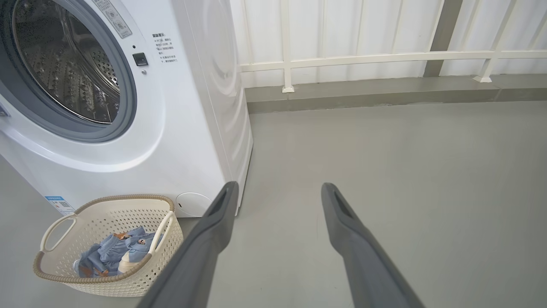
Looking at this photo, what's the depth of the spot at (207, 167)?

It's roughly 49.4 cm from the lens.

does the spot at (230, 155) sit further than 100 cm away from the lens
True or false?

False

the spot at (157, 185) vs the spot at (455, 90), which is further away

The farther one is the spot at (455, 90).

Measure the spot at (230, 155) to the spot at (207, 167), straight line.

The distance is about 9.4 cm.

